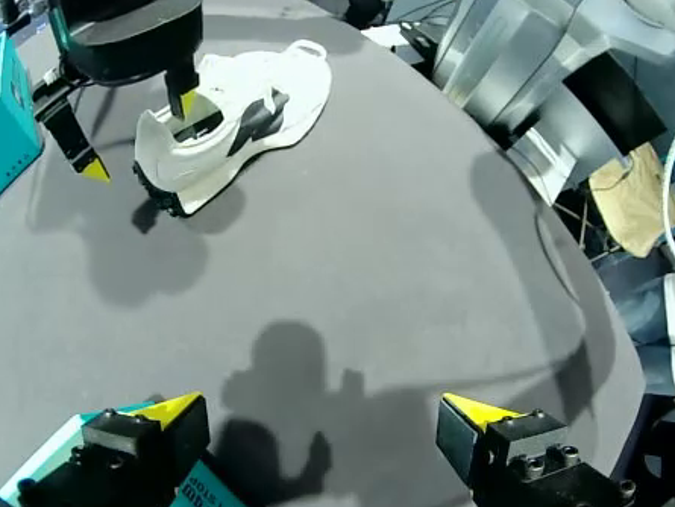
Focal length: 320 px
- How far from the camera would you say the white shoe at (229, 120) is, in centimetres?
= 28.4
- I'd like the distance from the camera to the surface at (454, 324). Use centimetres.
= 35.2
- distance camera the surface at (533, 390)
Use centimetres.
= 34.2
- Could you estimate how far the surface at (477, 281) is from the camera, in centimetres?
= 37.9
- Is the distance from the camera to the surface at (85, 269) smaller than the distance from the camera to the surface at (531, 179)?
= yes
- How far does the surface at (604, 184) lie from the point of view of this shot, in centimetres?
= 116.5
- Camera-to-surface at (613, 273) range, in centimetres?
= 151.4
